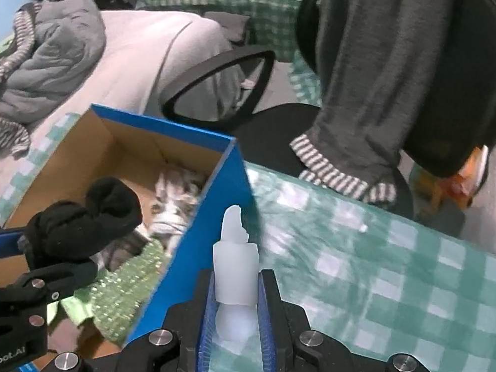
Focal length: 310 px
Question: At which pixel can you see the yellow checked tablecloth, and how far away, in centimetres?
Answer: No yellow checked tablecloth in this image

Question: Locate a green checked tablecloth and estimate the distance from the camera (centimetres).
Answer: (422, 304), 27.5 centimeters

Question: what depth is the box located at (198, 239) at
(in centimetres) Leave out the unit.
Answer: 27.2

